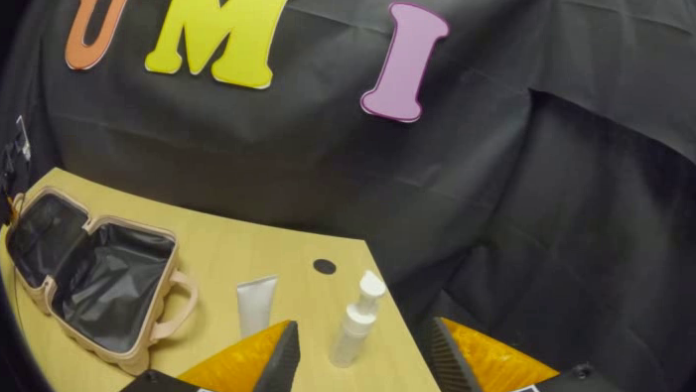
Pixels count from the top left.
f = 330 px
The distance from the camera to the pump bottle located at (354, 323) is 41.2 cm.
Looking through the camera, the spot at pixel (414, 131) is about 82.4 cm away.
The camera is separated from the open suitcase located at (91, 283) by 39.2 cm.
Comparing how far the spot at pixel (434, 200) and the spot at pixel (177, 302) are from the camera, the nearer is the spot at pixel (177, 302).
